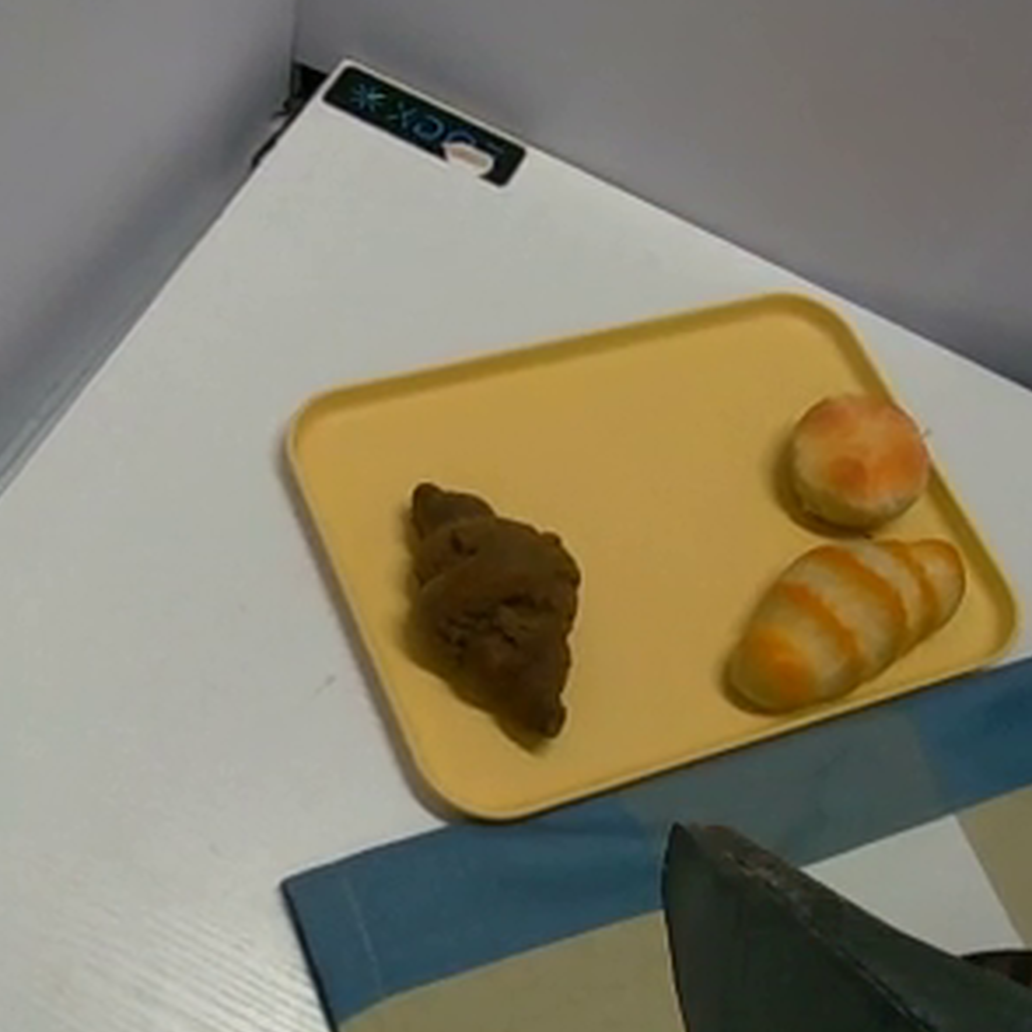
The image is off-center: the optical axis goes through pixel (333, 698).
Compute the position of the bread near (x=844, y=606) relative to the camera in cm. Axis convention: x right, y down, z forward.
22.3, -4.0, 59.9
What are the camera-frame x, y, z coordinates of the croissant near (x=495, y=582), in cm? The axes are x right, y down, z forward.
6.6, -4.8, 56.7
